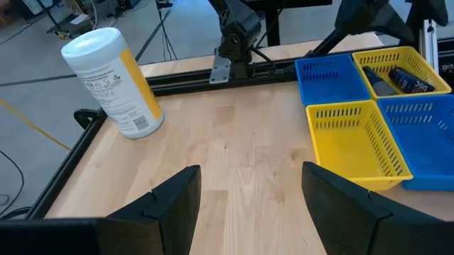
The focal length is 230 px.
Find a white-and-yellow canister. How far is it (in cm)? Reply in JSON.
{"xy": [96, 54], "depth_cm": 37.8}
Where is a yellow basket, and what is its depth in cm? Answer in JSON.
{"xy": [355, 146], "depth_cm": 39.2}
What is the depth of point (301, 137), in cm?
43.0
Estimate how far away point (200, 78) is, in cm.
61.3
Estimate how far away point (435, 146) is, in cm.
36.3
